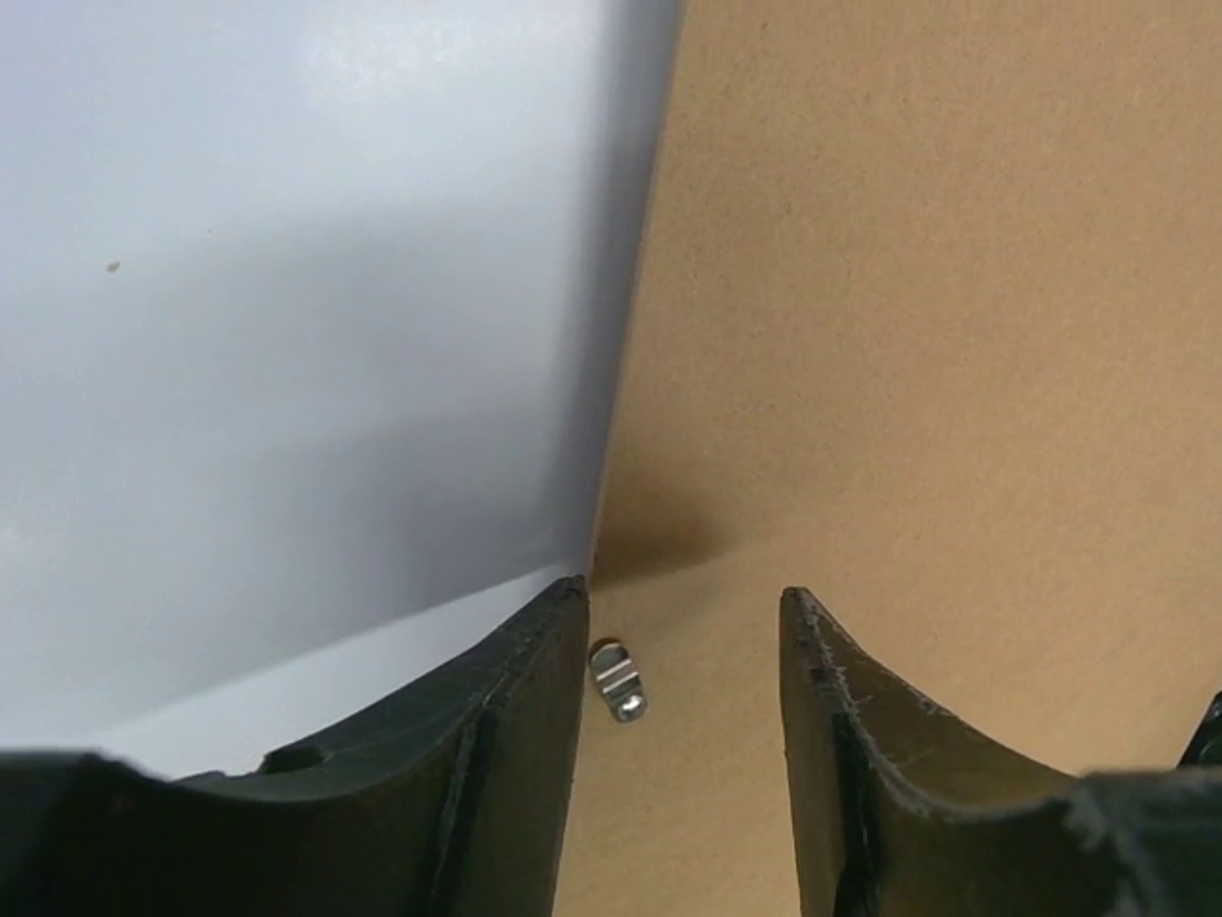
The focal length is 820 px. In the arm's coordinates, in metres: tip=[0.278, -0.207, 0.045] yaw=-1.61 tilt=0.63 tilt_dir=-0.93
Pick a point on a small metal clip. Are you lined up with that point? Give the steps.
Small metal clip: pixel (611, 663)
Where the gripper would land if lowered vertically: (651, 564)
Offset right in the image ≈ -0.009 m
Offset up in the image ≈ -0.021 m
Image right, in the arm's axes = (cos(yaw), sin(yaw)) = (cos(-1.61), sin(-1.61)) = (-0.039, -0.999)
Image up, in the arm's axes = (-sin(yaw), cos(yaw)) = (0.999, -0.039)
Move = offset right × image right + offset up × image up = -0.009 × (-0.039, -0.999) + (-0.021) × (0.999, -0.039) = (-0.021, 0.010) m
Target = tip + move = (0.278, -0.207) + (-0.021, 0.010) = (0.257, -0.197) m
Distance to move = √((-0.021)² + 0.010²) = 0.023 m
Lined up (within 0.02 m)? 0.023 ≥ 0.02, so no
